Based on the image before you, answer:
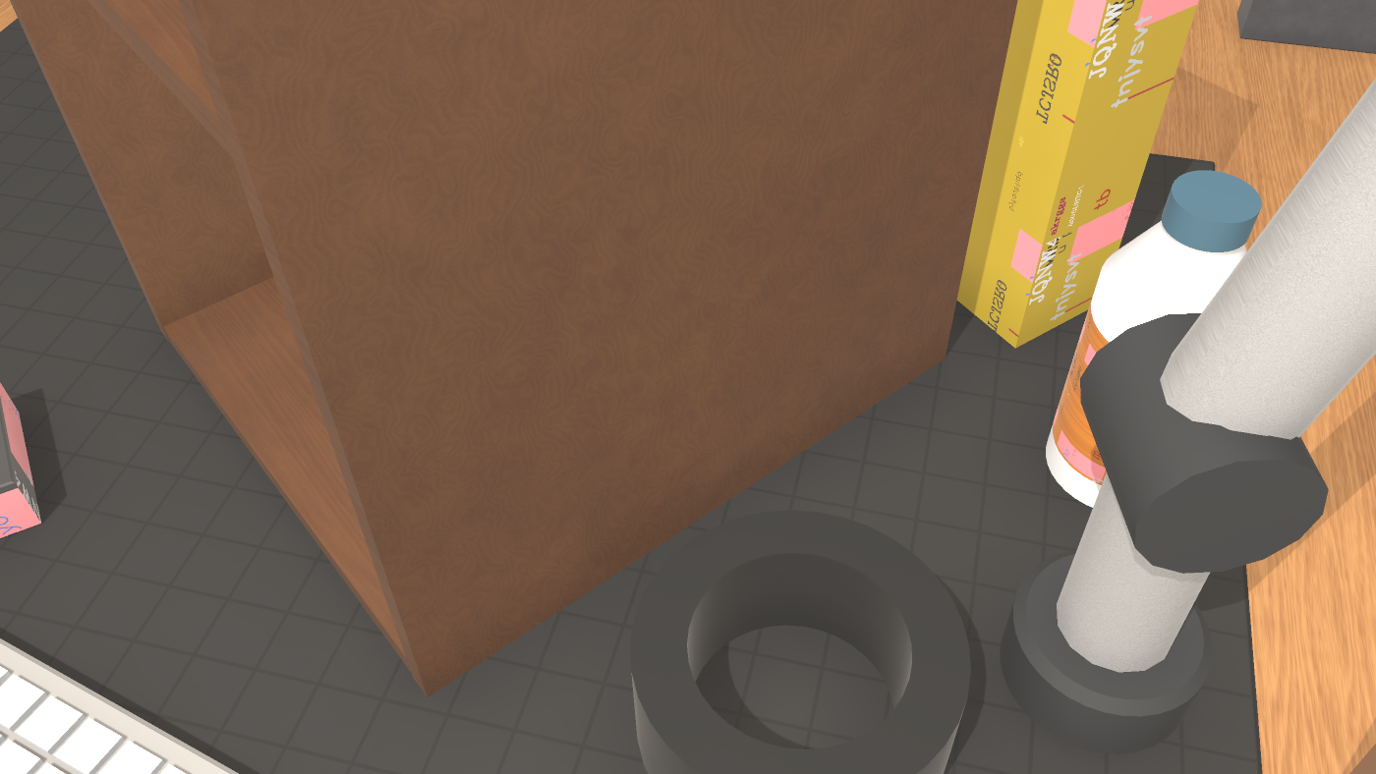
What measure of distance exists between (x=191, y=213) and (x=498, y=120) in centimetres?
29.6

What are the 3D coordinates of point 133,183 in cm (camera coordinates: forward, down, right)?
(52.2, -8.9, -24.1)

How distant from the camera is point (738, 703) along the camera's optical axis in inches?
17.52

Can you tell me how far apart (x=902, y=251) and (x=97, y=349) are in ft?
1.261

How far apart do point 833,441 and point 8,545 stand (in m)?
0.351

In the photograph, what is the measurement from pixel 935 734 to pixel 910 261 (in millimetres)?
196

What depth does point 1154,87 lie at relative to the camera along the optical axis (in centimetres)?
49.6

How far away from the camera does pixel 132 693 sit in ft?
1.478

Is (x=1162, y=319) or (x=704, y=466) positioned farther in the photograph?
(x=704, y=466)

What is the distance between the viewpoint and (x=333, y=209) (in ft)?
0.967

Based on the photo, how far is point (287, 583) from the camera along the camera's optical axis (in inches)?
19.05

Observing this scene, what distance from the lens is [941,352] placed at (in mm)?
560

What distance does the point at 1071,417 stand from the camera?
1.609ft

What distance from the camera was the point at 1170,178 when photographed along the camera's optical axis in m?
0.661

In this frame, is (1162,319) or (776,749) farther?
(776,749)

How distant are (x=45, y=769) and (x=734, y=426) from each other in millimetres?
274

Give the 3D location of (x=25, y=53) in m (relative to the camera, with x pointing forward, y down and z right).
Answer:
(0.765, -0.213, -0.422)

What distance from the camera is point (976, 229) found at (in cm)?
55.8

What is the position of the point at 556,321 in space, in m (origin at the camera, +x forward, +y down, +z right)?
(0.372, -0.020, -0.041)

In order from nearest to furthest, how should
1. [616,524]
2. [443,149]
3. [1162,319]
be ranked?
[443,149]
[1162,319]
[616,524]

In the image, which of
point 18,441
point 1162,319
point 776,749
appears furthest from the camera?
point 18,441

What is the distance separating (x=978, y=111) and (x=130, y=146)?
35.3 centimetres
